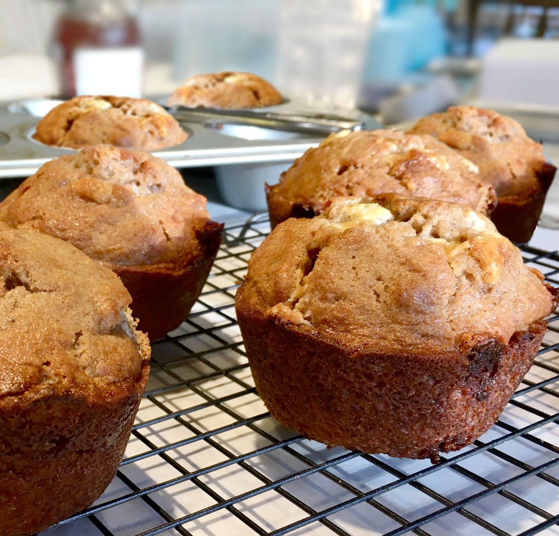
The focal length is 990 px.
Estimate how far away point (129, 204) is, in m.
0.315
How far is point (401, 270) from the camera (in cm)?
27.0
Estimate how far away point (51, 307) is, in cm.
25.1
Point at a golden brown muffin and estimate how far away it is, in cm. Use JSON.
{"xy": [376, 173], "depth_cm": 33.6}
